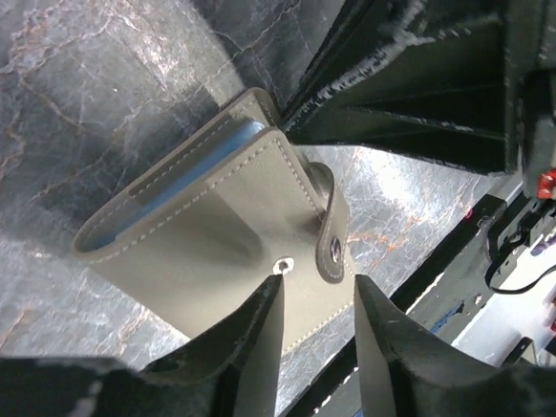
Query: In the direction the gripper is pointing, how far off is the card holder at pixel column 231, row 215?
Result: To be level with the card holder at pixel column 231, row 215, the gripper must still advance 0.9 centimeters.
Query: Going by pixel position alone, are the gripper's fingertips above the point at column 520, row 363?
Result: Yes.
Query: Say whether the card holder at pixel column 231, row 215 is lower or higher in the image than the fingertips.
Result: In the image, the card holder at pixel column 231, row 215 appears higher than the fingertips.
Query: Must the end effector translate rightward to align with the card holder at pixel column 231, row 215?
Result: no
